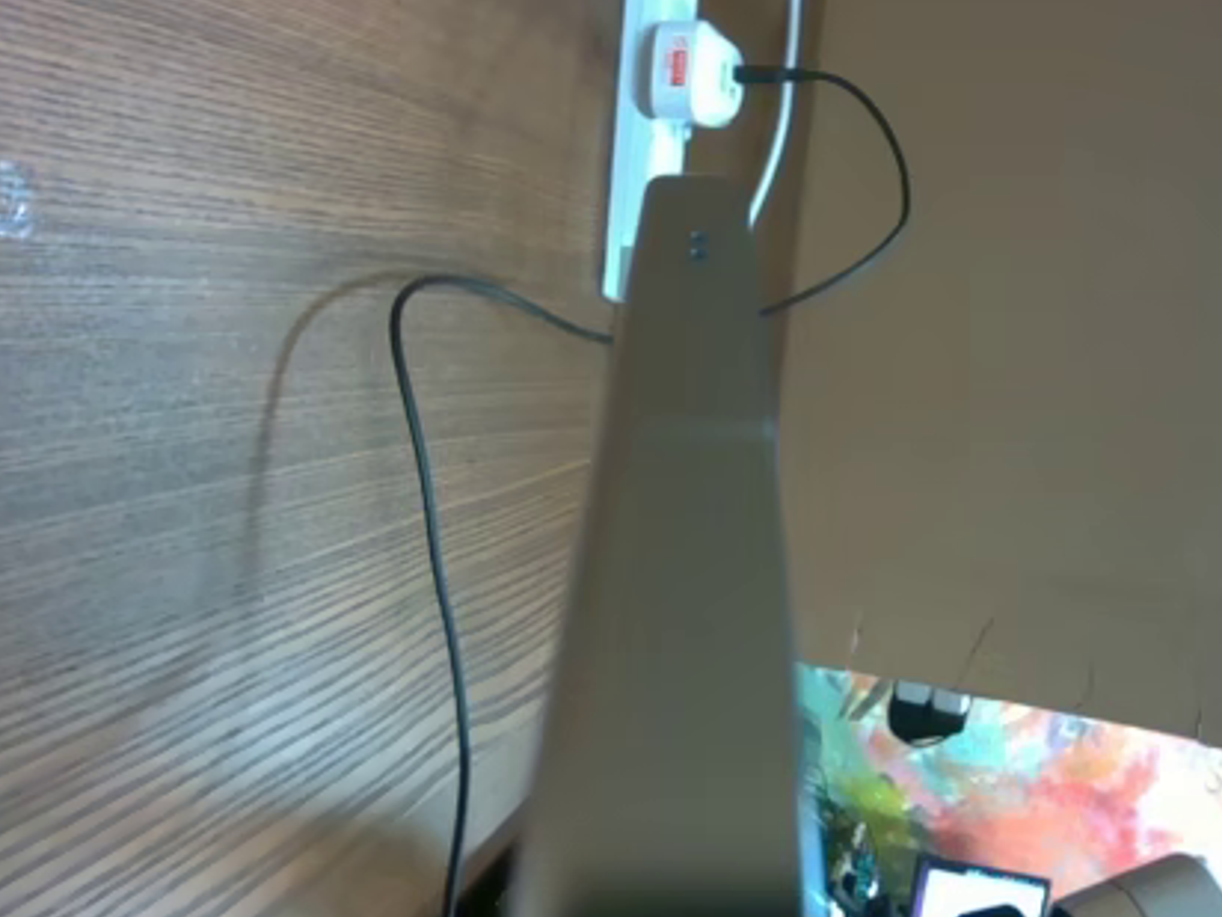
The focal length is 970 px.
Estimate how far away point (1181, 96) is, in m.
0.788
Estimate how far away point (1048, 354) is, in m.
0.870
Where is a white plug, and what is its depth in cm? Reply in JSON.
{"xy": [695, 93], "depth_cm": 49.7}
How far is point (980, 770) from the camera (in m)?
2.563
